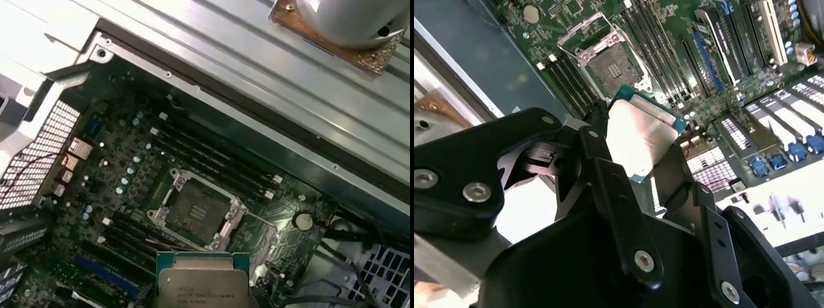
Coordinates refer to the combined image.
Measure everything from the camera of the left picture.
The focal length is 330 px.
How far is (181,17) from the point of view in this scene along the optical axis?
1.363 ft

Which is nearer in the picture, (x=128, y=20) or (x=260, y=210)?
(x=260, y=210)

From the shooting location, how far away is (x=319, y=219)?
0.386 metres

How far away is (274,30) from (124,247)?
0.324 m

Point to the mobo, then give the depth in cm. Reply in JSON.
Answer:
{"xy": [115, 179], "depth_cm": 37.3}

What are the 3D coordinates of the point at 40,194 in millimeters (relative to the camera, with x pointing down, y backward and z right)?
(44, -340, -180)

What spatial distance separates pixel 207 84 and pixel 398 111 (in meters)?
0.304

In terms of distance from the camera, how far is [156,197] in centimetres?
37.5

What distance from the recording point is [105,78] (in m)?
0.284

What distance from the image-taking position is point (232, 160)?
1.256 feet

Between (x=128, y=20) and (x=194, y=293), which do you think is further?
(x=128, y=20)

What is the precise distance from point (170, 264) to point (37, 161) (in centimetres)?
20.5

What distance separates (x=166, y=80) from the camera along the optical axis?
0.236 m

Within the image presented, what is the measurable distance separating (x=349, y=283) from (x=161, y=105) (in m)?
0.308

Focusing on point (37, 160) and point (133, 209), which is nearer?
point (37, 160)

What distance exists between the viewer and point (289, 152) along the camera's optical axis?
0.827ft

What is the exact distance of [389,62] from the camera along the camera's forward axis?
0.428 metres

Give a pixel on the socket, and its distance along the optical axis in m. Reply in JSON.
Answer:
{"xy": [192, 212], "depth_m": 0.375}

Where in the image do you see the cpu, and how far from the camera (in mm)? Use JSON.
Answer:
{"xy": [201, 301], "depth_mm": 149}

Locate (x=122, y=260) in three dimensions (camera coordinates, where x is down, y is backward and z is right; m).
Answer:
(0.124, -0.365, -0.096)
